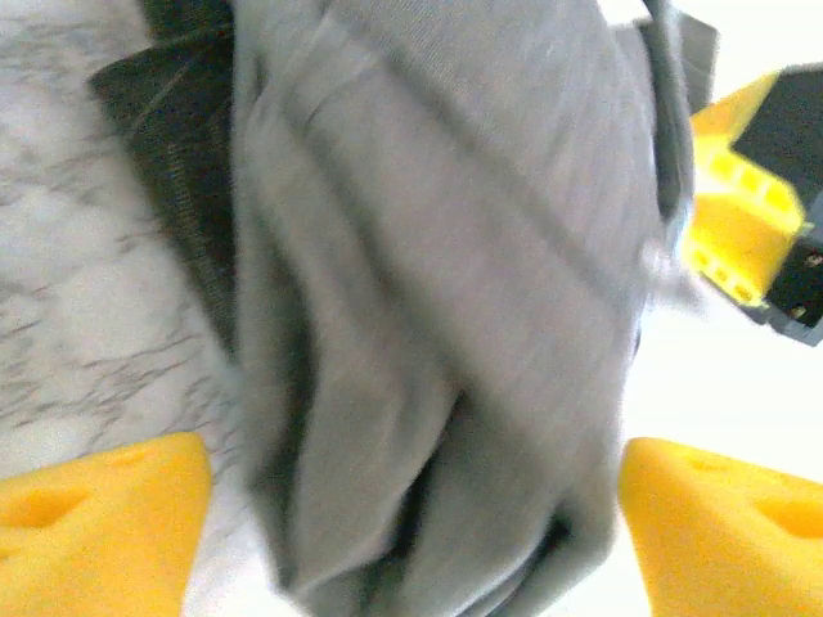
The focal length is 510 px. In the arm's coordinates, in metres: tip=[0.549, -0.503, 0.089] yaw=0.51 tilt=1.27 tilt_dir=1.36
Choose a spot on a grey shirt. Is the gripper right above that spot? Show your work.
Grey shirt: at (437, 257)
Going straight down, the gripper lands at: (388, 462)
Gap right in the picture ≈ -0.008 m, ignoring height (the point only appears right of the landing spot because of the viewpoint)
Gap up in the picture ≈ 0.038 m
Picture right, in the arm's axes = (cos(yaw), sin(yaw)) = (cos(0.51), sin(0.51)) = (0.873, 0.488)
Picture up, in the arm's axes = (-sin(yaw), cos(yaw)) = (-0.488, 0.873)
Move = gap right × picture right + gap up × picture up = -0.008 × (0.873, 0.488) + 0.038 × (-0.488, 0.873) = (-0.026, 0.029) m
New position = tip + move = (0.549, -0.503) + (-0.026, 0.029) = (0.523, -0.474) m
Distance to move = √((-0.026)² + 0.029²) = 0.039 m
Lined up (within 0.02 m)? 0.039 ≥ 0.02, so no
